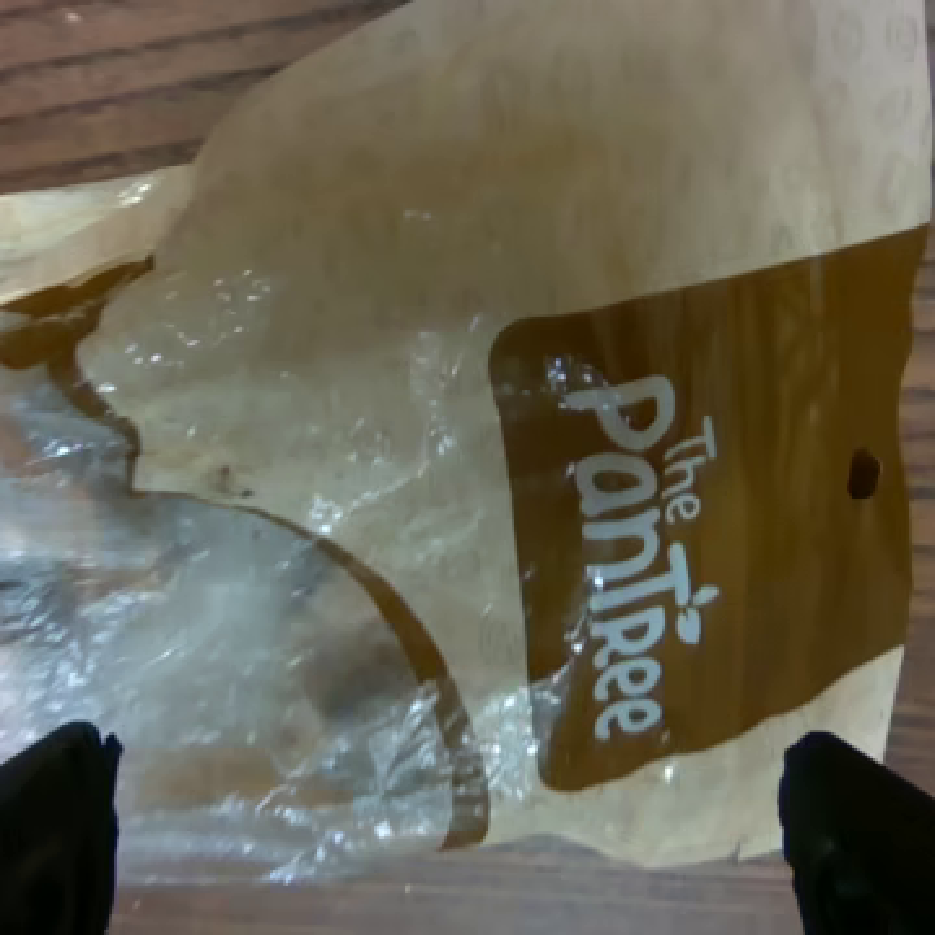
Project the fingertip-to-bread bag at <429, 388> vector onto the approach axis: how long is it? Roughly is fine.

5 centimetres

What left/right and up/down correction puts the bread bag at <429, 388> dead ahead of the jaws? Roughly is fine.

1 centimetre to the left and 3 centimetres up

